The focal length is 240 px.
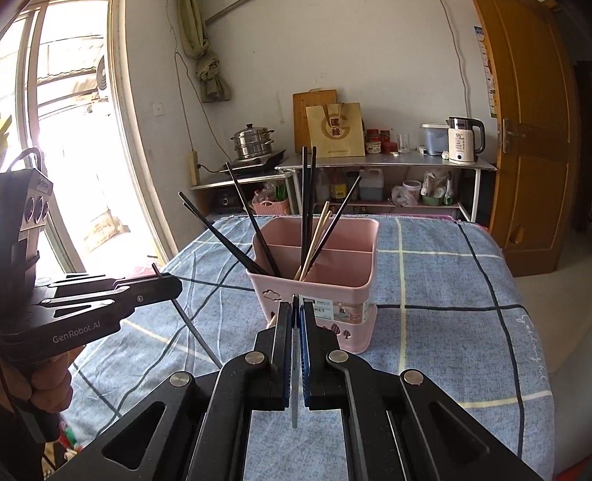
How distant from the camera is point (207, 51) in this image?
133.0cm

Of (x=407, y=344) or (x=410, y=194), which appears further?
(x=410, y=194)

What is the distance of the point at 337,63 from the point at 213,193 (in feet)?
4.082

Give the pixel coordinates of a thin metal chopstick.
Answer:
(196, 331)

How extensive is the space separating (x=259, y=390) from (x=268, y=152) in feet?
4.985

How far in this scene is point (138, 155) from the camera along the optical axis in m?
1.154

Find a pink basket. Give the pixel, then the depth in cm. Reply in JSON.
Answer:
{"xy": [325, 299], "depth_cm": 24.6}

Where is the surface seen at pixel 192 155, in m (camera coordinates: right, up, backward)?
(-0.678, 0.566, -1.416)

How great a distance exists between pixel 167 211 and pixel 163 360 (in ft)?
4.171

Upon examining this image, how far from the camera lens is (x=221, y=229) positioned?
2.235 feet

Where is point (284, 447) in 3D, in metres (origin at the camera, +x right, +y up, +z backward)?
(-0.011, -0.208, -0.176)

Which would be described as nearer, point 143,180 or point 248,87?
point 143,180

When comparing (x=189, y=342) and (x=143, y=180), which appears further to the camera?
(x=143, y=180)

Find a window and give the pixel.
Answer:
[71, 143]

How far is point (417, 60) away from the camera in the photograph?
1.051 m

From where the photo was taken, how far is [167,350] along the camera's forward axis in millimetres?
308

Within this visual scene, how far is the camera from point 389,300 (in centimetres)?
33.7

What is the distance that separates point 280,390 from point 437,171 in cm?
146.8

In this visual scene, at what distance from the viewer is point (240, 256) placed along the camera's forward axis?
0.900ft

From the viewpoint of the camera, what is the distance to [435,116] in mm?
1199
